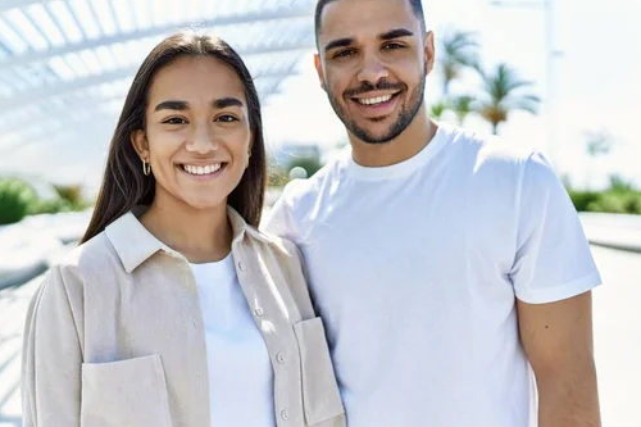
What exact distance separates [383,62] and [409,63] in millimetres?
92

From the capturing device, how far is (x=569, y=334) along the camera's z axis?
7.70 feet

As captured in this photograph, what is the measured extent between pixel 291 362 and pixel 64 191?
41387mm

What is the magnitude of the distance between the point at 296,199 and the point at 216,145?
476 millimetres

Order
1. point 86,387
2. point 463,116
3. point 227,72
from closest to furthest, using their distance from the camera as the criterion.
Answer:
1. point 86,387
2. point 227,72
3. point 463,116

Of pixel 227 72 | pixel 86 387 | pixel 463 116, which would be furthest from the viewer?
pixel 463 116

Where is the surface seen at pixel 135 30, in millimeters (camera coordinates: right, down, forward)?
(-7192, -7116, 30600)

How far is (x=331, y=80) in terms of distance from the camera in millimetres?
2652

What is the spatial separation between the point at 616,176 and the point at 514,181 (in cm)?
3420

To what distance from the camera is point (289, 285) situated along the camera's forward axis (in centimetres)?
271

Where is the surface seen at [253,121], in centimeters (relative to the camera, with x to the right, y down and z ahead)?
(-25, -34, 288)

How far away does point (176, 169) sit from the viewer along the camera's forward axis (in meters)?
2.56

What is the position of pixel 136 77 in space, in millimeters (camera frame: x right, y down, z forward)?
(-611, -451, 2615)

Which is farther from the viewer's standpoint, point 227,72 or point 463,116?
point 463,116

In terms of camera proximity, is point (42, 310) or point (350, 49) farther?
point (350, 49)

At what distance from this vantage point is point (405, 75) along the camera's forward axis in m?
2.61

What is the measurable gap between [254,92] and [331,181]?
1.37 ft

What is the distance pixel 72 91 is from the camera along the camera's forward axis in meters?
38.4

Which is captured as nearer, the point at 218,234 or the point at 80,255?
the point at 80,255

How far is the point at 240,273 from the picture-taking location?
8.50 ft

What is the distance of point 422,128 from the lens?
8.62 feet

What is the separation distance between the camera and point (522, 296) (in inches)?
93.2

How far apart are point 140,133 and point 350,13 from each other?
2.67 feet
